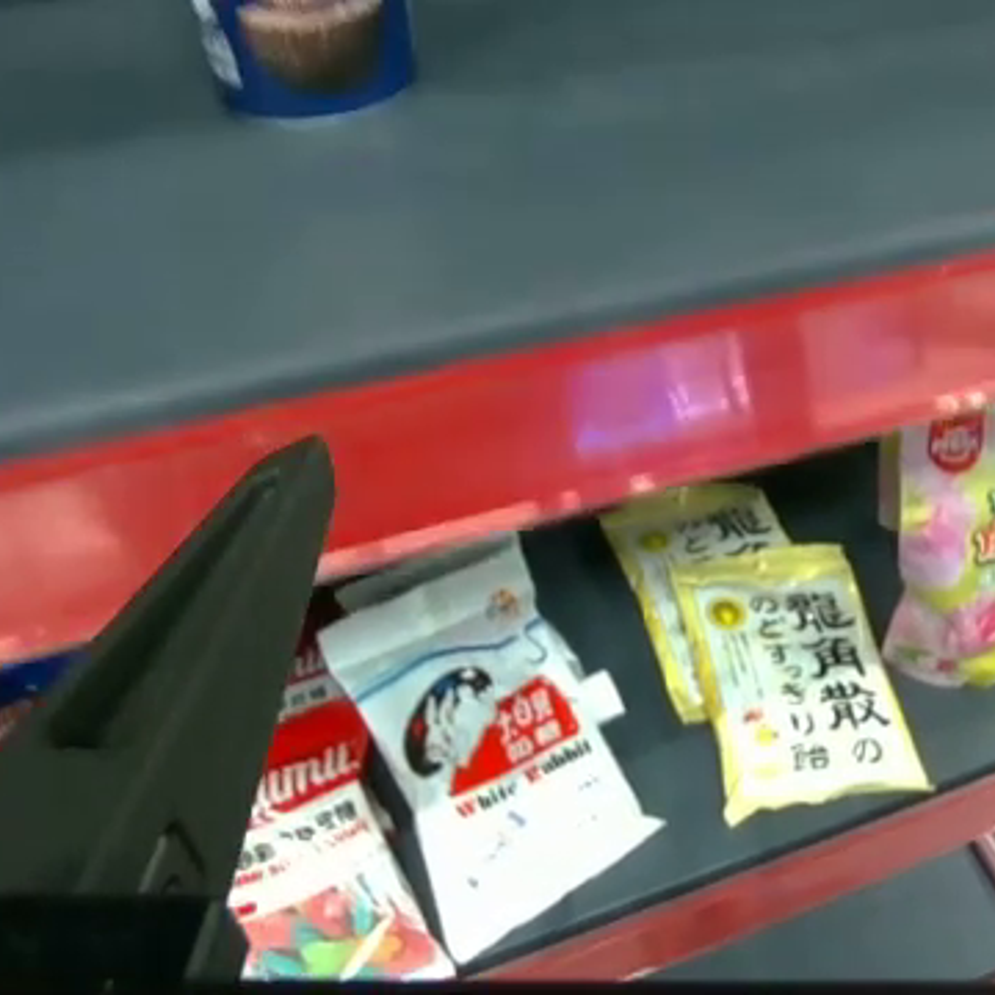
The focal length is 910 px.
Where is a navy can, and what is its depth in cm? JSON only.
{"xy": [310, 56], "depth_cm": 27.7}
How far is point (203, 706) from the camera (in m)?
0.089
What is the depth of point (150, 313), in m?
0.219
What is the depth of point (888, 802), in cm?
57.3
